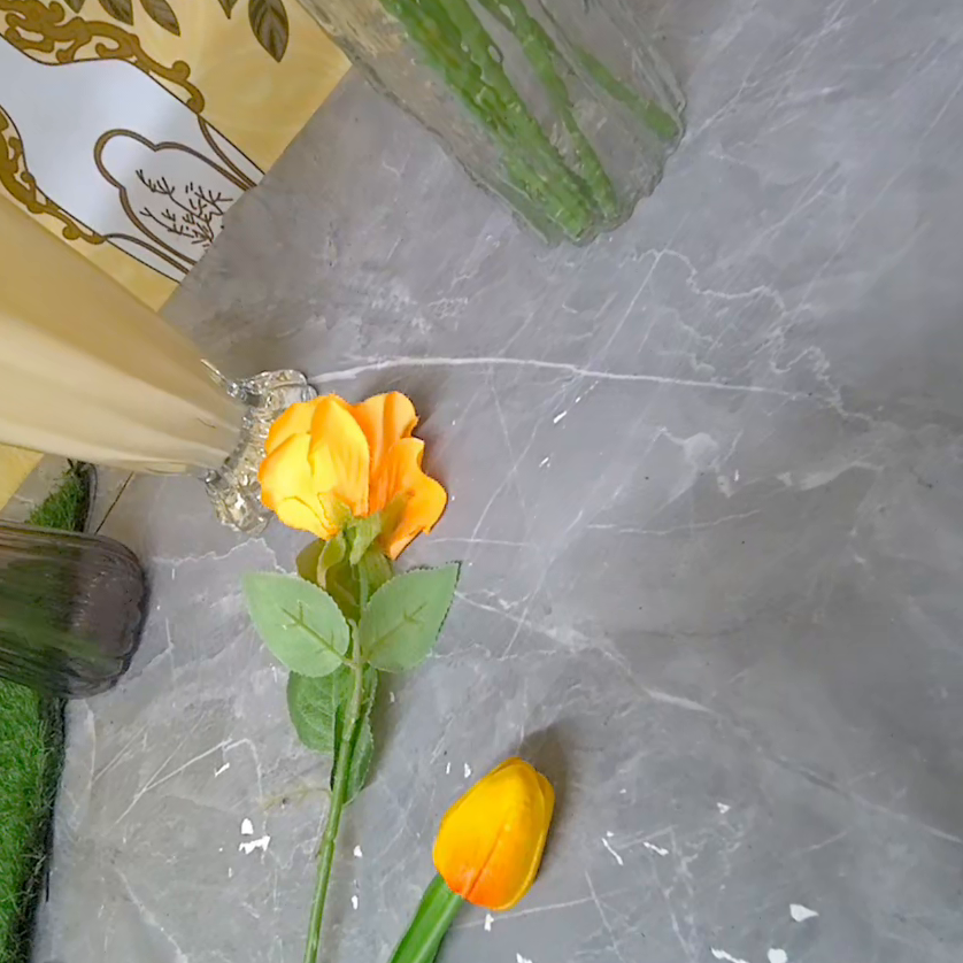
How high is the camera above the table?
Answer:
228 mm
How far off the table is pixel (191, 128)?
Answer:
42 mm
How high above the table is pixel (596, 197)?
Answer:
15 mm
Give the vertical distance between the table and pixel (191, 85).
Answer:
57 mm
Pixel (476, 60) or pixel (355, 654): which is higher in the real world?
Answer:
pixel (476, 60)
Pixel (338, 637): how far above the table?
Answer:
30 mm
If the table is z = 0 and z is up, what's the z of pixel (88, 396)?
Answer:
111 mm
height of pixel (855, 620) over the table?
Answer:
0 mm
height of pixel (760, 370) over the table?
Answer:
0 mm
